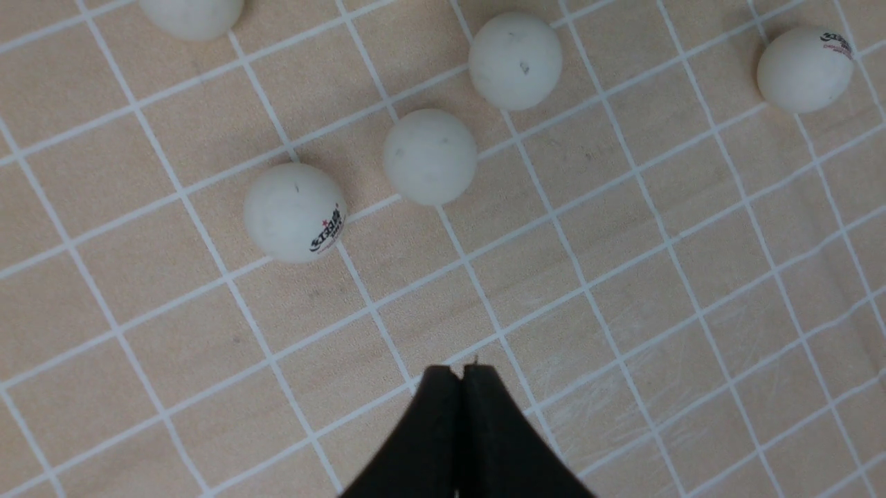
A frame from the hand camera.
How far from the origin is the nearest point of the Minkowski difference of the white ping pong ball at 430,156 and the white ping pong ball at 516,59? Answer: 0.8 inches
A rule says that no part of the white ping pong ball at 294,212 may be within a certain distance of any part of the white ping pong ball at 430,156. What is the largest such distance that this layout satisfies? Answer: 0.8 inches
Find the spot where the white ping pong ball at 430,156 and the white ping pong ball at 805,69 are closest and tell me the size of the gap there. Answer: 5.9 inches
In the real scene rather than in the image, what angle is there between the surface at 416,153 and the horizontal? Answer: 19°
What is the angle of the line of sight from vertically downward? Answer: 12°
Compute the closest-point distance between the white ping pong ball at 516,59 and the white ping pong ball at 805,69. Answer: 4.3 inches
